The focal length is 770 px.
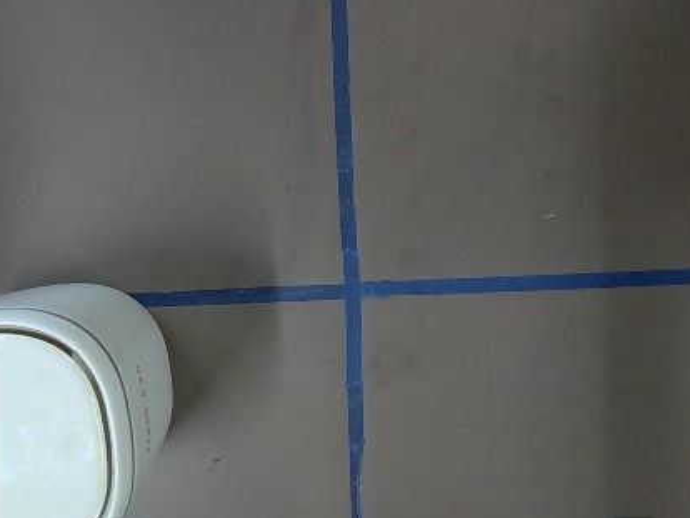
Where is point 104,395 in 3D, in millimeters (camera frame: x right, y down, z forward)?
(-114, 65, 360)

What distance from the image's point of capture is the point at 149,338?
0.443 meters

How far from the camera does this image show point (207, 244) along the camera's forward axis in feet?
1.592

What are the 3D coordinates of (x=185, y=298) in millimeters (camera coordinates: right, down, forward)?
(-102, 26, 490)

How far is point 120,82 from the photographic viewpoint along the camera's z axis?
47.3 centimetres

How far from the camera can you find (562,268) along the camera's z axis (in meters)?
0.487

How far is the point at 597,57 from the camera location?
1.542 feet

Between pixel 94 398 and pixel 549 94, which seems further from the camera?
pixel 549 94

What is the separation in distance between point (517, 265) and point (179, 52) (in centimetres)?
24.8

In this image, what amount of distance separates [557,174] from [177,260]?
0.798ft

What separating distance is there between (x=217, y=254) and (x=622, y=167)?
0.257 meters

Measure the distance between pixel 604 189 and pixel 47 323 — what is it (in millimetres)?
332

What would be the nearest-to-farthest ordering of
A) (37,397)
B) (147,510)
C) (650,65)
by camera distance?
(37,397) → (650,65) → (147,510)

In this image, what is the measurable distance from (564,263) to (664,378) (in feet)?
0.323

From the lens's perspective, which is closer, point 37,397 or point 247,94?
point 37,397

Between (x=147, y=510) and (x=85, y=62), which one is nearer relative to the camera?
(x=85, y=62)

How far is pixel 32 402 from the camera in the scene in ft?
1.174

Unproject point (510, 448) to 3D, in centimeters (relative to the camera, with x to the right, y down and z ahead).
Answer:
(10.7, 12.3, 50.1)

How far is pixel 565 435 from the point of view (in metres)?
0.500

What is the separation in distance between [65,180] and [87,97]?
5.4cm

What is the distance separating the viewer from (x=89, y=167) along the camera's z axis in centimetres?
48.0

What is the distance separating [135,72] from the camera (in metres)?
0.472

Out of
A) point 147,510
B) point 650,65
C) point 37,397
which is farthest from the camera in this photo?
point 147,510
